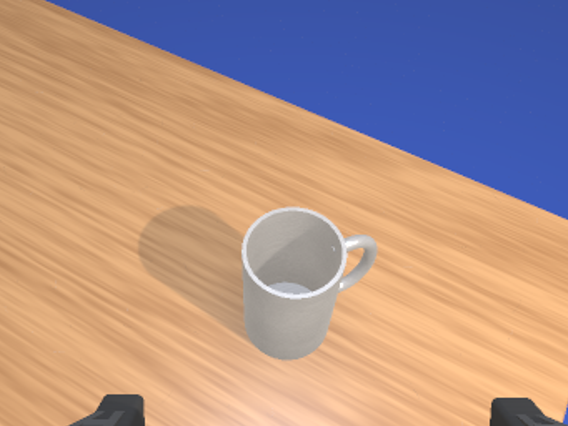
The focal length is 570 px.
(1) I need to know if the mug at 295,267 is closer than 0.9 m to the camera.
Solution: yep
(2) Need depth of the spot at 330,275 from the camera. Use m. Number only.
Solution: 0.432
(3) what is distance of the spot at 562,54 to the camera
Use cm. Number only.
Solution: 211.4
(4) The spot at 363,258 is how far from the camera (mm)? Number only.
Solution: 442
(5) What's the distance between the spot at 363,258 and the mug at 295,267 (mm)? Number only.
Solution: 58
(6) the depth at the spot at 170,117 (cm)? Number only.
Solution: 59.7
